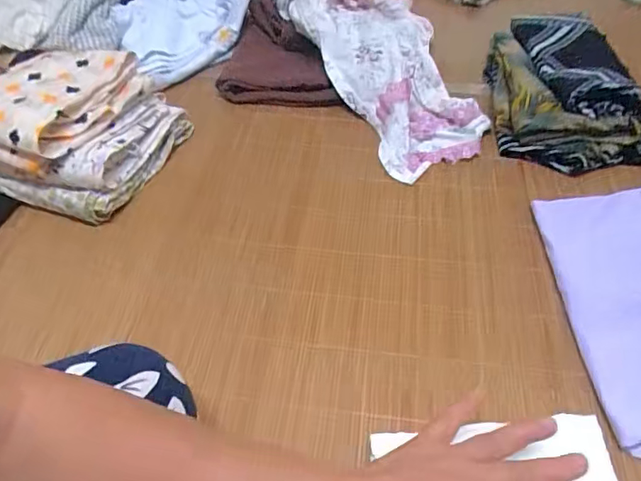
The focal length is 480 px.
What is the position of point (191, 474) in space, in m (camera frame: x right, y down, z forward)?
(-0.074, 0.135, 0.290)

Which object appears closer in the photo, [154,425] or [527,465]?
[154,425]

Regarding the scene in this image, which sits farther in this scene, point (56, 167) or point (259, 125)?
point (259, 125)

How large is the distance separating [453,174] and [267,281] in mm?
290

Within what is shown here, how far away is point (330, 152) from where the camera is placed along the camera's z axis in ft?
2.318

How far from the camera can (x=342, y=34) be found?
2.391ft

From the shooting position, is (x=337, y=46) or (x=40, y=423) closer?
(x=40, y=423)

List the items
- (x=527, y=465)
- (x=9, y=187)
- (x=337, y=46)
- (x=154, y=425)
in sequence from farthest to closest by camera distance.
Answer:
(x=337, y=46) → (x=9, y=187) → (x=527, y=465) → (x=154, y=425)

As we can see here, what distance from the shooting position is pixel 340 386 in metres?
0.472

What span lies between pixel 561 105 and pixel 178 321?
549 mm

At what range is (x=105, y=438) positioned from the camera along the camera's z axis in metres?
0.276

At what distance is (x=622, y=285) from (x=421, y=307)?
21.3 centimetres

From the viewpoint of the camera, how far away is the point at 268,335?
0.515 meters

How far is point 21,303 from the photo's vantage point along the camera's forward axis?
1.817 ft

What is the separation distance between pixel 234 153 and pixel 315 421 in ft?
1.405

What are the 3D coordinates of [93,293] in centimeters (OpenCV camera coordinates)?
(-25.7, 5.9, 56.5)

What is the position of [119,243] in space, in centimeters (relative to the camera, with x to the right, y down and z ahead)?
(-24.9, 0.3, 61.4)

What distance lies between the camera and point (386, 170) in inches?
25.20

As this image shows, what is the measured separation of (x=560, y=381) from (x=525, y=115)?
14.38 inches

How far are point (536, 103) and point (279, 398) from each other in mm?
506

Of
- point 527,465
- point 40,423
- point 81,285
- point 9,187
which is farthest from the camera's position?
point 9,187

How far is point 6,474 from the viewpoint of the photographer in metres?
0.255

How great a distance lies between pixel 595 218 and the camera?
553 mm
